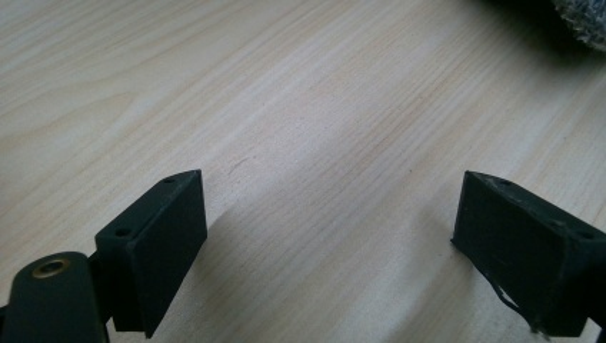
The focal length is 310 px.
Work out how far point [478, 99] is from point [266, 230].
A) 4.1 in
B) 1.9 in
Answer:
A)
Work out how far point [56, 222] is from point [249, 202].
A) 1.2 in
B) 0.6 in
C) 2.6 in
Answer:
C)
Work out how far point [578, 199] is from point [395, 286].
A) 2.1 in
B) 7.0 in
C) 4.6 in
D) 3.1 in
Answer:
D)
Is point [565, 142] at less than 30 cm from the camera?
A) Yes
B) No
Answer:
A)
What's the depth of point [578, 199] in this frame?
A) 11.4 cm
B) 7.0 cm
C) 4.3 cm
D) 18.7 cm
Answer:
A)
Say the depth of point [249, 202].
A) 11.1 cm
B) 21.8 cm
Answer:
A)
